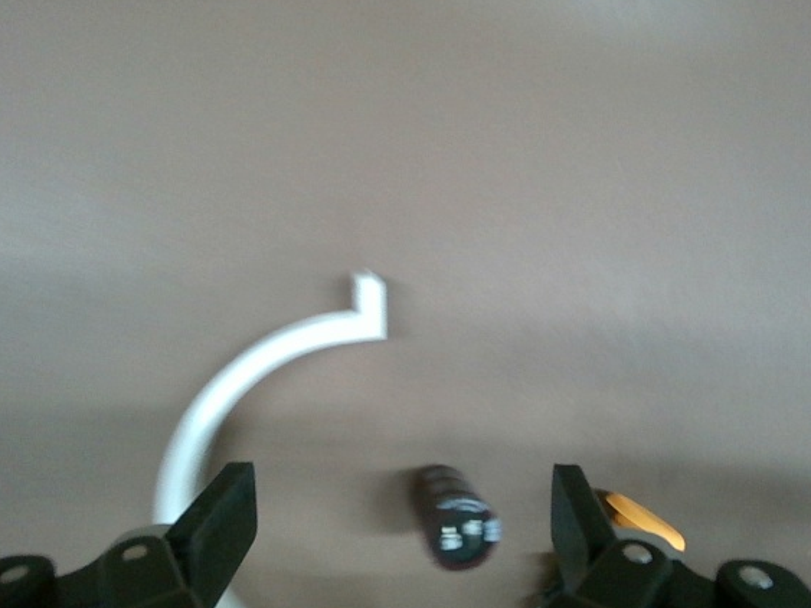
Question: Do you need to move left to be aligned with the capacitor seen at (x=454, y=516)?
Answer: no

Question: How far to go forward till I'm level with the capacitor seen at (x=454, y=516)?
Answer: It's 4.2 centimetres.

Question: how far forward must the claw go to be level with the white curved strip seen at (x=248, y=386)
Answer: 6.4 centimetres in the pointing direction.

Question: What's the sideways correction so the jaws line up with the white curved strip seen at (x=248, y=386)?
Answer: Roughly 6.7 centimetres left.

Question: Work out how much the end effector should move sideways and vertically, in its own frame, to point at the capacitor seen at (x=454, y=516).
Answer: It's 1.6 centimetres right and 2.6 centimetres down.

